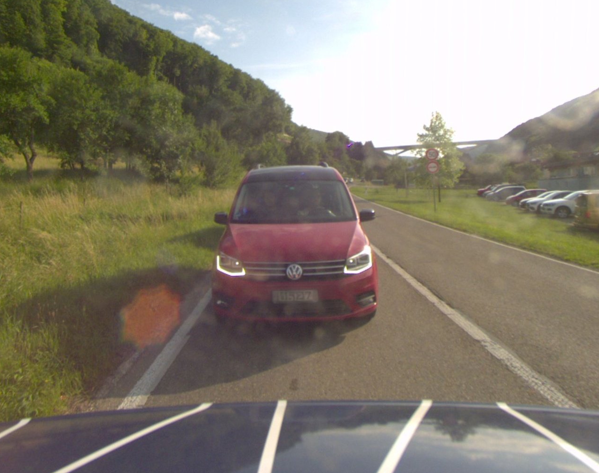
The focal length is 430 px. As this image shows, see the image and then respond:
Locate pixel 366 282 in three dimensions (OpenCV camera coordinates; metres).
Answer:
(0.66, 0.44, 4.43)

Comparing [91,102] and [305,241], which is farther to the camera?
[91,102]

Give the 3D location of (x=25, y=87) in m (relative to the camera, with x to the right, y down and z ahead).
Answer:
(-13.76, -7.43, 20.10)

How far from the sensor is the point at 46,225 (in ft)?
37.6

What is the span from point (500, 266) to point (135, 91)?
25.6 meters

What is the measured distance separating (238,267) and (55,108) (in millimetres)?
23110

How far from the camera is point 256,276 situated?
413cm

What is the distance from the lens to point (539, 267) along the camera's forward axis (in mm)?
8280

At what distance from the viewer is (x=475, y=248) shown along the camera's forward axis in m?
10.5

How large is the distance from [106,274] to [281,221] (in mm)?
3800

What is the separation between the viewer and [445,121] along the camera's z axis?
36.7 metres

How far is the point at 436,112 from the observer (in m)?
36.9

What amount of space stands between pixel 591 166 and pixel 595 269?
67312 millimetres

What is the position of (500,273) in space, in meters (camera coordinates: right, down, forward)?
(3.46, 0.62, 7.72)

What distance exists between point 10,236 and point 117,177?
63.2 ft

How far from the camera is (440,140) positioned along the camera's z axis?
36821mm

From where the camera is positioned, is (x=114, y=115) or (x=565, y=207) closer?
(x=114, y=115)

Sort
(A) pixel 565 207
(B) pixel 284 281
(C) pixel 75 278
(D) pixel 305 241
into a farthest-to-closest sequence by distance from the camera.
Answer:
1. (A) pixel 565 207
2. (C) pixel 75 278
3. (D) pixel 305 241
4. (B) pixel 284 281

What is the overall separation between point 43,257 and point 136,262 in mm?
1883

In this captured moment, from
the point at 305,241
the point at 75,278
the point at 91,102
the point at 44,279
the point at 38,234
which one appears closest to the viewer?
the point at 305,241

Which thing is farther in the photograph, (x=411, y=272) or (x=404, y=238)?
(x=404, y=238)

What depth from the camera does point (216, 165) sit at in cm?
3171

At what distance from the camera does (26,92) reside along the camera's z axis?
838 inches
